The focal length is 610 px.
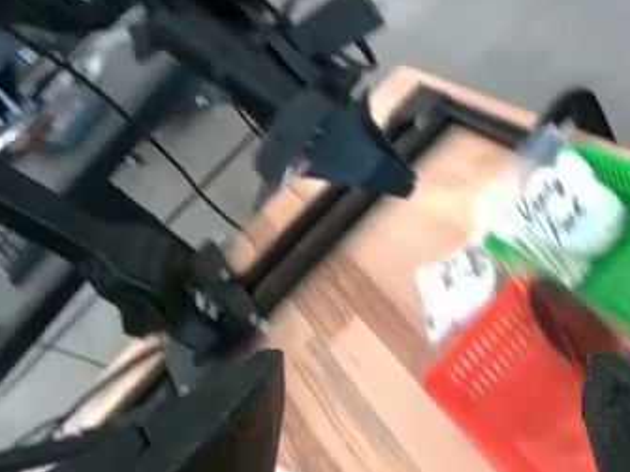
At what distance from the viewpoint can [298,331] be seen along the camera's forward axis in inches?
25.29

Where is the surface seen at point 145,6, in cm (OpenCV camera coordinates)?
(-10.3, -14.2, 39.8)

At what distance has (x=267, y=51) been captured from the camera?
1.329ft

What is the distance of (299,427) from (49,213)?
301mm

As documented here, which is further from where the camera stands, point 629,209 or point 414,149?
point 414,149

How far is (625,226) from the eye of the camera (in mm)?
461

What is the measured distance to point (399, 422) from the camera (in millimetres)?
494

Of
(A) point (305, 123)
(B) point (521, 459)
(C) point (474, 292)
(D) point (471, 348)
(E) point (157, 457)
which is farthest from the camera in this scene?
(C) point (474, 292)

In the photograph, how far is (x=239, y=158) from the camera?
9.577ft

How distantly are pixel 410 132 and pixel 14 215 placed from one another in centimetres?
40.7

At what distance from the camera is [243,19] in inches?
15.99

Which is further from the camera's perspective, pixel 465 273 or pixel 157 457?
pixel 465 273

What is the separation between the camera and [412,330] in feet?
1.785

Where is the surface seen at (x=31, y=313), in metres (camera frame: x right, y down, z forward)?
(-0.432, 0.120, 0.974)

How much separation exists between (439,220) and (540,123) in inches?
5.27

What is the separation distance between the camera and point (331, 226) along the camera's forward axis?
0.692 metres

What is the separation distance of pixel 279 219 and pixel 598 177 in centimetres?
41.9

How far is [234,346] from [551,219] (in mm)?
378

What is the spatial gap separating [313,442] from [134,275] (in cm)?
23.2

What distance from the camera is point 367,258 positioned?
25.28 inches

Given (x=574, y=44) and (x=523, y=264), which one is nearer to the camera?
(x=523, y=264)

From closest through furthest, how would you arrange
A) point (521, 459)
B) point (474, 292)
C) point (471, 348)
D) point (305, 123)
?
point (305, 123) → point (521, 459) → point (471, 348) → point (474, 292)

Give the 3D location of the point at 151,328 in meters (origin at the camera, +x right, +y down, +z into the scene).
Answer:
(-0.166, 0.096, 0.643)
